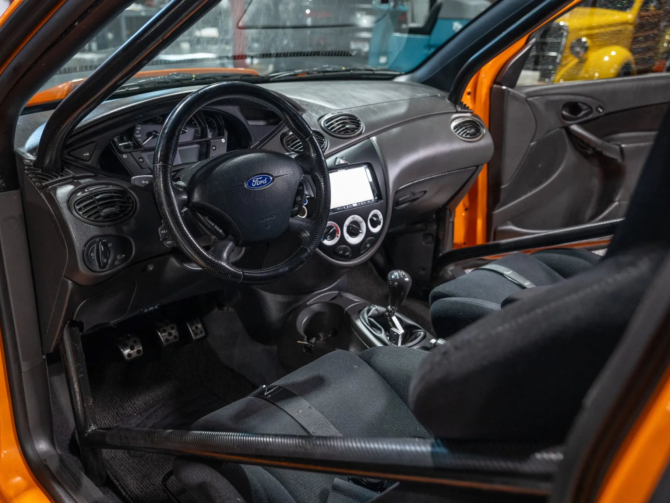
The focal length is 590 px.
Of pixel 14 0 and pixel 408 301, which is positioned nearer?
pixel 14 0

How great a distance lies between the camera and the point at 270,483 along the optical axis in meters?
1.11

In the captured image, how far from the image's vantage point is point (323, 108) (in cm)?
192

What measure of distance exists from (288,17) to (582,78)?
4.01ft

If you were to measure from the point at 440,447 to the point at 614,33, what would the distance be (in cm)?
223

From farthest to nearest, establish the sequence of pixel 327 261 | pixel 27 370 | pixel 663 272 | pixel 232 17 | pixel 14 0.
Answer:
pixel 232 17 → pixel 327 261 → pixel 27 370 → pixel 14 0 → pixel 663 272

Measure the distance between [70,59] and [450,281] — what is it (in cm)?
124

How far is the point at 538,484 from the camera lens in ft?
2.01

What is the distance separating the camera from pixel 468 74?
2.23 meters

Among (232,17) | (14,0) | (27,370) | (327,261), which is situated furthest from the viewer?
(232,17)

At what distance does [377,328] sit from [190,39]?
1.32 meters

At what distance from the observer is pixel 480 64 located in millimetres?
2199

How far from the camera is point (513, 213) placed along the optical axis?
2.51 meters

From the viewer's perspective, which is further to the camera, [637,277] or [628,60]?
[628,60]

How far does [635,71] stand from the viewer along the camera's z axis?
7.89ft

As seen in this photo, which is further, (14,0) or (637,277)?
(14,0)

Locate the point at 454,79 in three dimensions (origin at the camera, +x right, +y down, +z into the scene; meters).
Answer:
(0.47, -0.67, 2.30)

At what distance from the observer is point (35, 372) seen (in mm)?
1378

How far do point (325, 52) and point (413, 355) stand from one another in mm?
1492

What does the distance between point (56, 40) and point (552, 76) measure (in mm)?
2037

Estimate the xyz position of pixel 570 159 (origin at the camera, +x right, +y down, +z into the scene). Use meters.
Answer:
(1.00, -0.39, 2.50)

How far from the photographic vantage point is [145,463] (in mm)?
1702

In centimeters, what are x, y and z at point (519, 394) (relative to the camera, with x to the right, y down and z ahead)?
(19, 15, 62)
